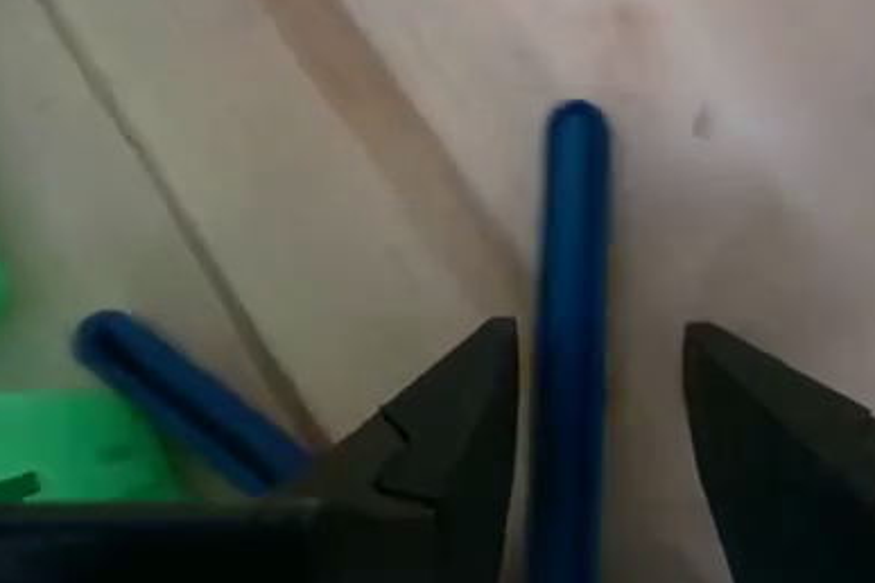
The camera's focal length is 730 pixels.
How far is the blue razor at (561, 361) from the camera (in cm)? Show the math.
Actual span ~ 1.0 cm
Opposite edges: (534, 360), (606, 363)
Apparent span = sqrt((606 - 534)**2 + (363 - 360)**2) = 72 px
Depth = focal length * actual span / apparent span = 730 * 1.0 / 72 = 10.1 cm
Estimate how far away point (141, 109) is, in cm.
12.7
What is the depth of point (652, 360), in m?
0.110
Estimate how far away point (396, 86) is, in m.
0.119
